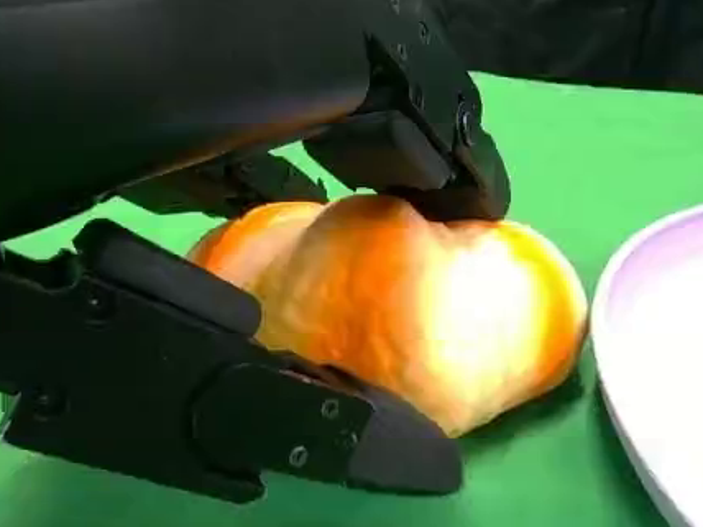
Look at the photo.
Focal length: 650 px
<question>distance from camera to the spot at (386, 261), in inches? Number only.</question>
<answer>5.0</answer>
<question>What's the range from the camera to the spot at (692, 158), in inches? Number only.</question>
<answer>11.9</answer>
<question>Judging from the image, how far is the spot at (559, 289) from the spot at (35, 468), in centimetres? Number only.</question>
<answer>12.8</answer>
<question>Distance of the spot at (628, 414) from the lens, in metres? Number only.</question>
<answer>0.127</answer>
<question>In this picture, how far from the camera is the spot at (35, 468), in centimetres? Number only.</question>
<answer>15.0</answer>
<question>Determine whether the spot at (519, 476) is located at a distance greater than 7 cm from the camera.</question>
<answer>Yes.</answer>
